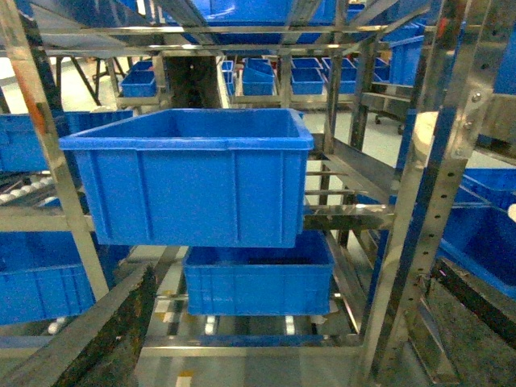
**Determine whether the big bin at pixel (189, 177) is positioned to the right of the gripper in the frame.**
no

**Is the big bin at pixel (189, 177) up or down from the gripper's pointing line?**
down

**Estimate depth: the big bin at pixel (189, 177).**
about 45.8 cm

